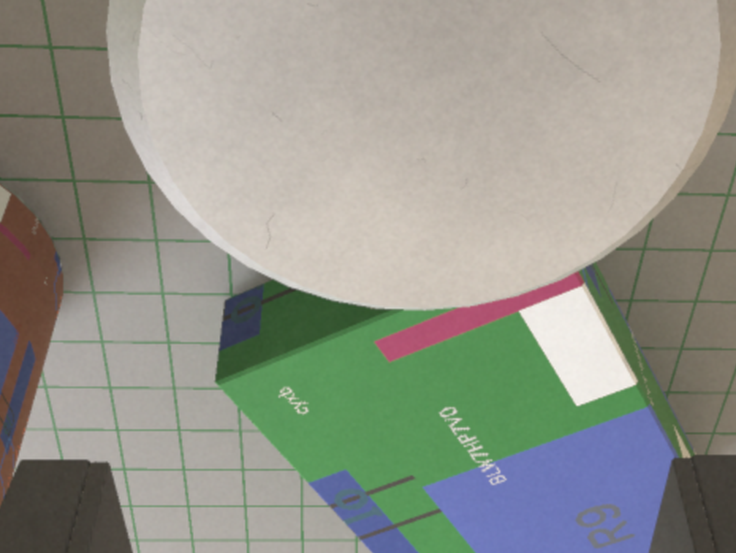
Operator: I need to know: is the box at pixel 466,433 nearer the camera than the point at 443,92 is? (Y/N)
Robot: N
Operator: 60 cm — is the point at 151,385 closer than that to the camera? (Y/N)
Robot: Y
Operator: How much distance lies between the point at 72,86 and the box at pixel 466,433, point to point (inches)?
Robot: 5.0 in
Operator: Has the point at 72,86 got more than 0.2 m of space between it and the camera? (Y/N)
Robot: Y
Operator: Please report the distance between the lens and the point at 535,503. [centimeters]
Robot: 30.4 cm
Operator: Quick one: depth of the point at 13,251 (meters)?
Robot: 0.257 m
